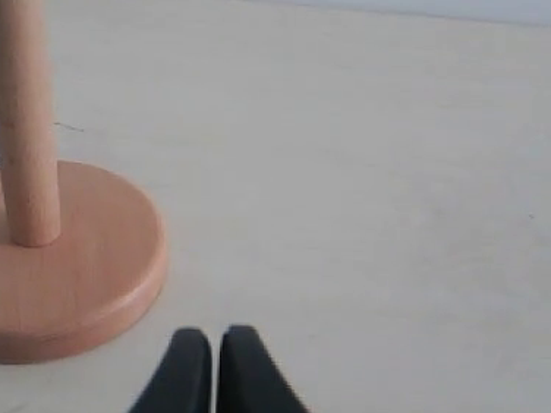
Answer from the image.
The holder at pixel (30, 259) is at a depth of 33.6 centimetres.
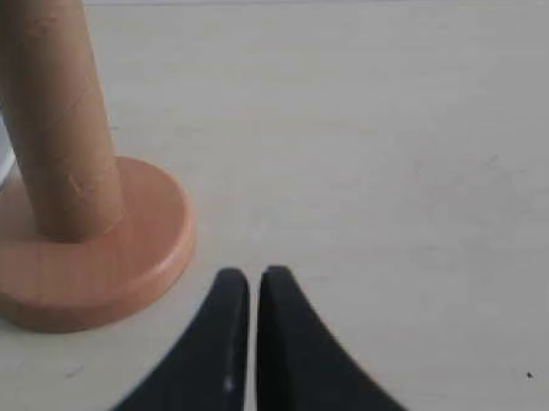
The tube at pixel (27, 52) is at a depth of 26.1 centimetres.
